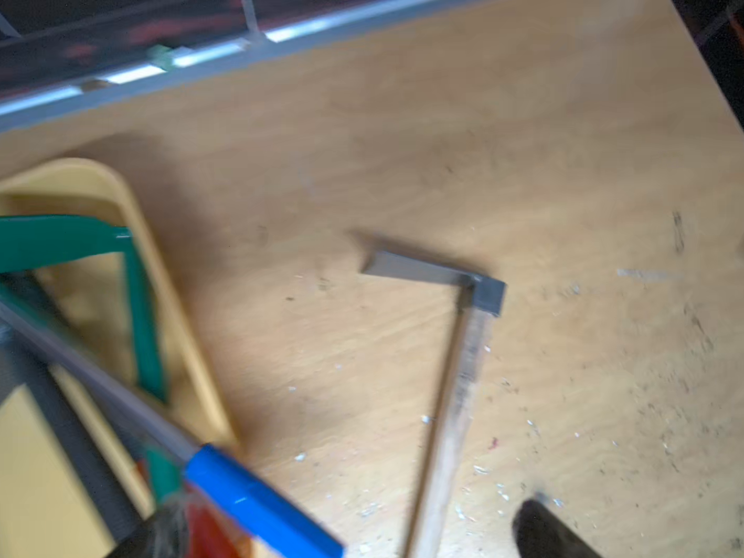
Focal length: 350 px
Give the vertical distance between the gripper's pointing direction and the green blade at [18, 245] in the hand-mounted camera view.
=> 0.011 metres up
How far forward, along the gripper's axis, is the square socket at [490, 297] from the tips of the jaws?
=> approx. 0.226 metres
Still short of the green blade at [18, 245] after the jaws advance 0.1 metres straight ahead?
=> yes
I'm aiming for the thin rectangular blade at [416, 271]: left or right from here?
=> right
Does the green blade at [18, 245] appear on the left or right relative to the tool tip?
=> left
